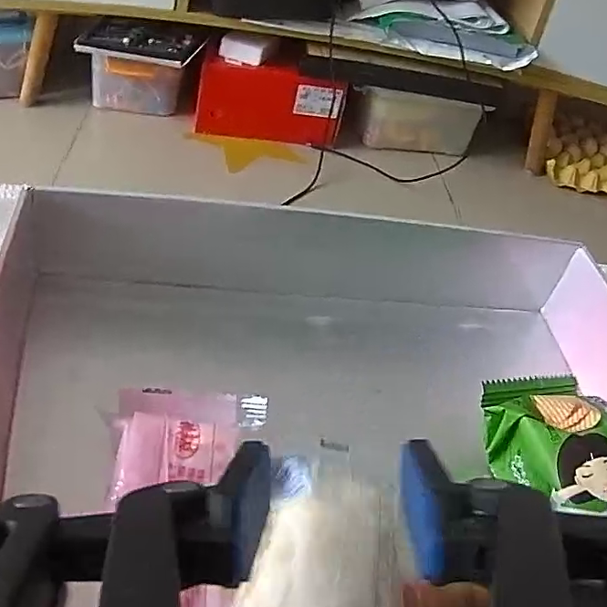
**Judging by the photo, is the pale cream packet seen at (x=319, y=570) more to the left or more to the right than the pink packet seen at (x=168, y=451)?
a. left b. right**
b

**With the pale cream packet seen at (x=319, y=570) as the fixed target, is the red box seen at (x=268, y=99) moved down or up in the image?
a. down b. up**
a

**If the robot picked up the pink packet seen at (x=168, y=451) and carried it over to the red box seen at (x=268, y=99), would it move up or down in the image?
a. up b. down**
a

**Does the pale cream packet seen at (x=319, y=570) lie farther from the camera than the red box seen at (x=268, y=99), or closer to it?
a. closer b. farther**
a

